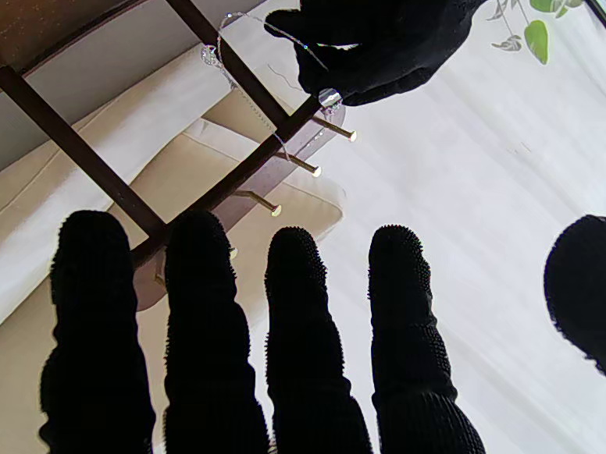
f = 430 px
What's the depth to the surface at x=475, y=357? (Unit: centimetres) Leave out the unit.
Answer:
57.1
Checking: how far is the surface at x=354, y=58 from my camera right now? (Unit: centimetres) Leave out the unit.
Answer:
30.4
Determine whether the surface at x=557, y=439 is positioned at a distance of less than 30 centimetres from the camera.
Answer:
no
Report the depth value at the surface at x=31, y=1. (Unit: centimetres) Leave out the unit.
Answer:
25.2
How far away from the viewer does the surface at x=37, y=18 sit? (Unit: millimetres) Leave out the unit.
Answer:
269
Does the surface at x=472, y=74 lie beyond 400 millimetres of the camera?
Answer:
yes
